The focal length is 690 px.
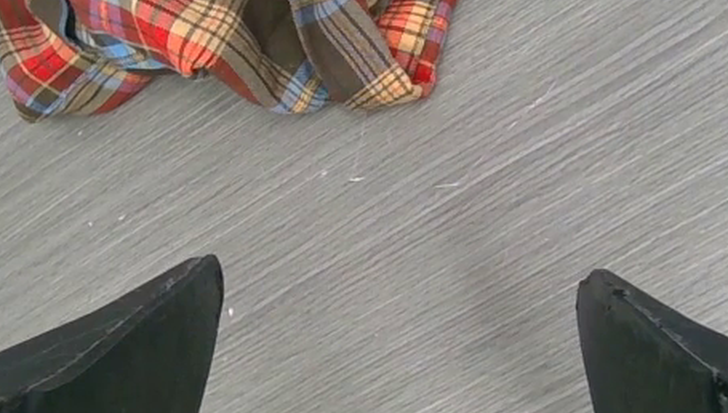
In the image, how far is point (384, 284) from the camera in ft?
1.107

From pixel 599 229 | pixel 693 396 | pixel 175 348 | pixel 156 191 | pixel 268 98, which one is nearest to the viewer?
pixel 693 396

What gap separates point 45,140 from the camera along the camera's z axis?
0.434m

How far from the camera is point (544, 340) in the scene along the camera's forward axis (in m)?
0.305

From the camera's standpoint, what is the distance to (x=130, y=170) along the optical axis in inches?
15.98

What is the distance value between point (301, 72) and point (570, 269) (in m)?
0.161

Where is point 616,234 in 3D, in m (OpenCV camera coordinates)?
(0.114, 0.013, 0.303)

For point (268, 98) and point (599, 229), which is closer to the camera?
point (599, 229)

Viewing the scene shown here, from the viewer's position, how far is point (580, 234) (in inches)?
12.17

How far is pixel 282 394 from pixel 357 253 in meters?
0.079

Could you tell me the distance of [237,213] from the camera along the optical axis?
1.227 feet

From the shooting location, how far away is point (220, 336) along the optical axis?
0.364 metres

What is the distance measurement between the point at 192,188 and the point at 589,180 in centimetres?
21.2

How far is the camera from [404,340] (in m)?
0.328

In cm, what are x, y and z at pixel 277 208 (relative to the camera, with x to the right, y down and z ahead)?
(-4.5, 0.1, 36.6)

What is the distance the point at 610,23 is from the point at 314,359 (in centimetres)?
21.7

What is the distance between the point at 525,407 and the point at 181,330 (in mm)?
213

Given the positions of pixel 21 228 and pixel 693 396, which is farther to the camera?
pixel 21 228

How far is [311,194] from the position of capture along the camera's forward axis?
0.361m

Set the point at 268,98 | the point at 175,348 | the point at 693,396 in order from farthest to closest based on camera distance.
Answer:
the point at 268,98
the point at 175,348
the point at 693,396

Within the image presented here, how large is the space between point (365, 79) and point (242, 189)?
0.095 m

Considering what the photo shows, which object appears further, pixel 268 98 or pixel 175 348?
pixel 268 98

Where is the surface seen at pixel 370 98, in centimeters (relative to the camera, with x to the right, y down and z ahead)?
(0.4, -5.2, 33.6)
